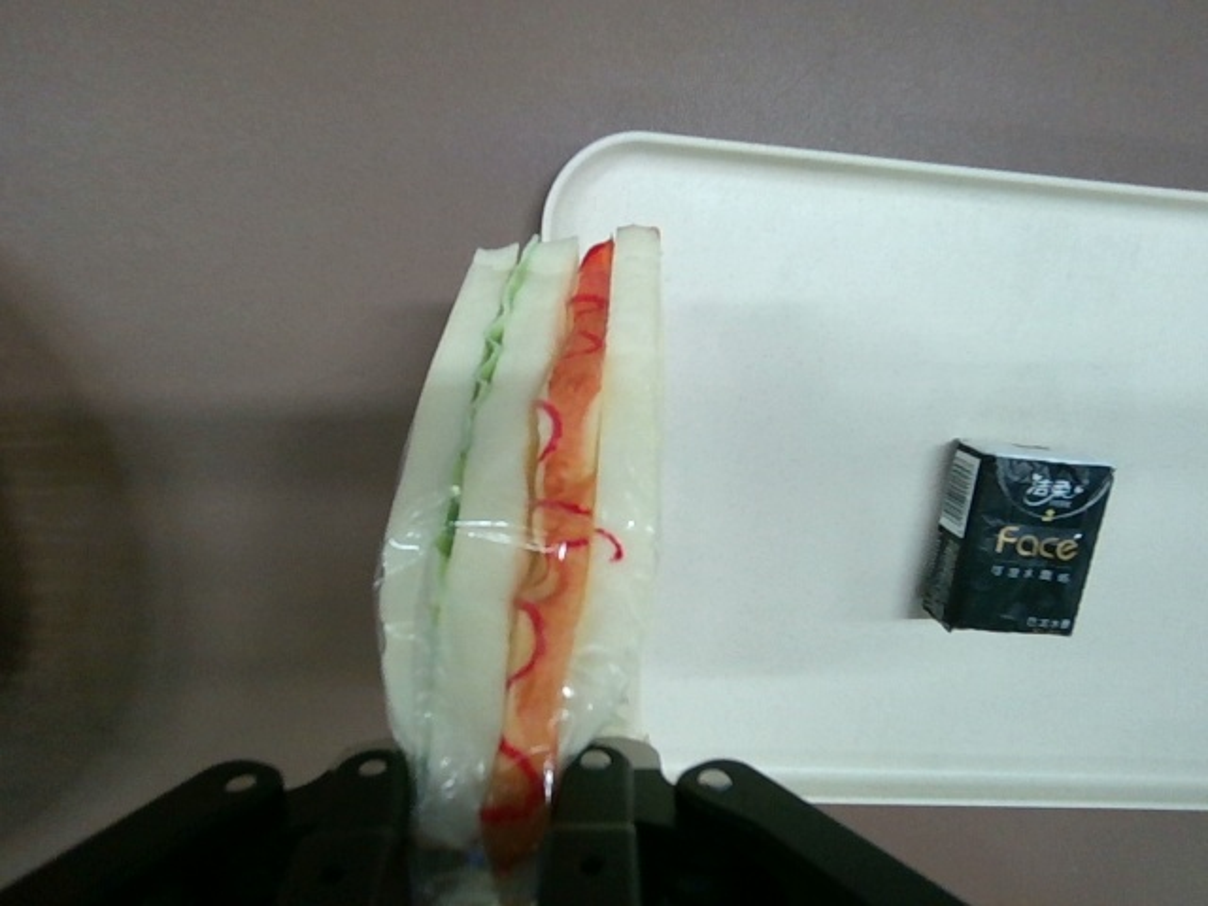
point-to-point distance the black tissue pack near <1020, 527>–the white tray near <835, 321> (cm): 10.4
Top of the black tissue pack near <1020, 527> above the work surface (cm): 3.2
